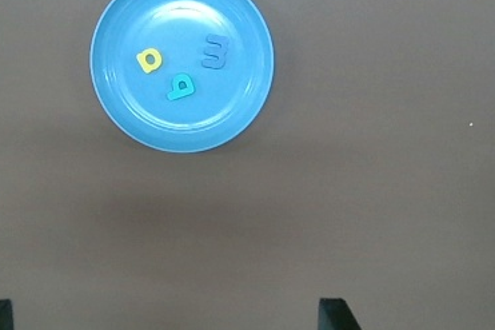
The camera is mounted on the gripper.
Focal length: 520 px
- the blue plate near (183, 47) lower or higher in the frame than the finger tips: Higher.
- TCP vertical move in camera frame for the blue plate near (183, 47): Up.
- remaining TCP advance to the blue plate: 42 centimeters.
